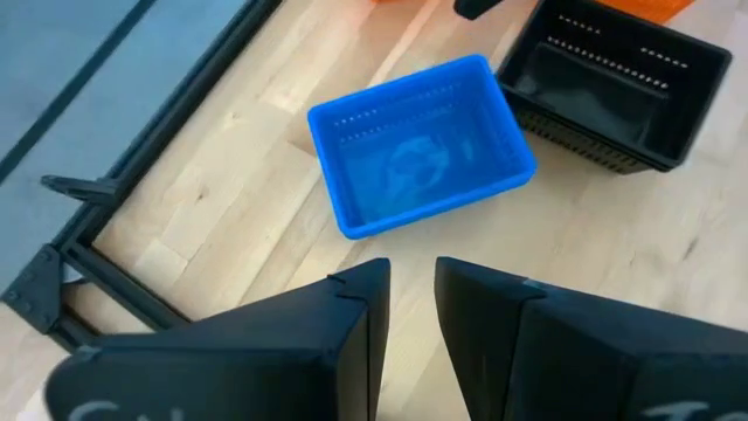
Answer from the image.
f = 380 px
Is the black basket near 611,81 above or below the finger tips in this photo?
Above.

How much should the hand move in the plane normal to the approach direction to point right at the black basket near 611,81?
Right 0.222 m; up 0.052 m.

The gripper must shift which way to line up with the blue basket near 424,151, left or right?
Right.

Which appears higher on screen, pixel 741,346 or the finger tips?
The finger tips.

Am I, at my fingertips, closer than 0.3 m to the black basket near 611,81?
No.

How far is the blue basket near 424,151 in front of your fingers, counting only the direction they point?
0.264 m.

